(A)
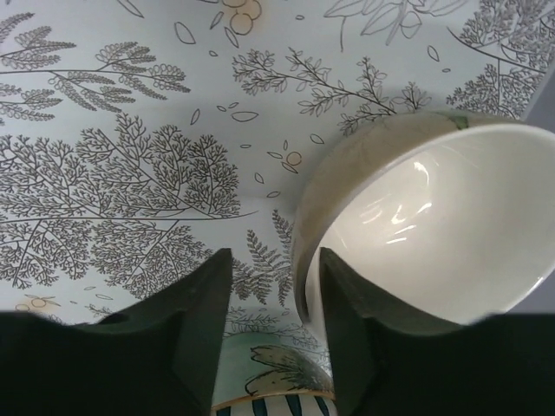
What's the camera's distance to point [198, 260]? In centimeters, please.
18.8 cm
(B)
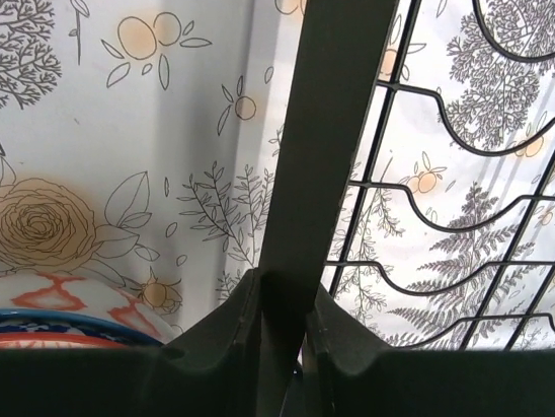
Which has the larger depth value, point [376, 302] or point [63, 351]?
point [376, 302]
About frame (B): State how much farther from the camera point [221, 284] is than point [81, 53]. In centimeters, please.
5.3 cm
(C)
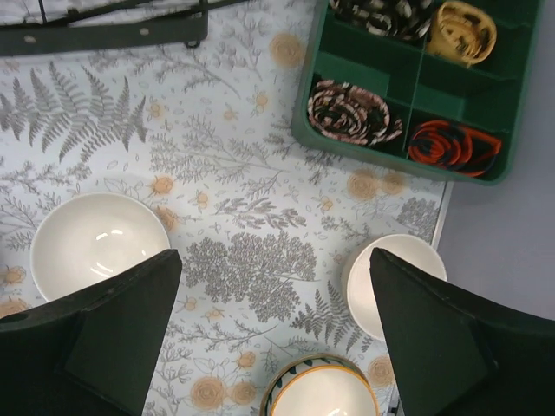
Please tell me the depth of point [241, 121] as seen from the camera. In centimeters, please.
38.6 cm
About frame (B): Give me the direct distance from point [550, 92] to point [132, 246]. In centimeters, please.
19.9 cm
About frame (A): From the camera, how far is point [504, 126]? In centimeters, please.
9.9 cm
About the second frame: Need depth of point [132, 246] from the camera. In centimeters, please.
16.2 cm
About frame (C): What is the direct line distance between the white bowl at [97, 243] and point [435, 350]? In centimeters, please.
35.0 cm
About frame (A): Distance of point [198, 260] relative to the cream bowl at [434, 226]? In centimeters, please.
12.9 cm
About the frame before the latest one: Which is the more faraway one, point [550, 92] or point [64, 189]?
point [550, 92]
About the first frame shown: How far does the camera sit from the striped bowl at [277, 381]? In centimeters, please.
17.3 cm
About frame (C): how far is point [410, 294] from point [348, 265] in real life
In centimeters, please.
27.9 cm
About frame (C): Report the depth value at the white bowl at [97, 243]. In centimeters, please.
35.2 cm
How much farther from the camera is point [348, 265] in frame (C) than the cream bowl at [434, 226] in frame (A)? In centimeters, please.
19.6 cm
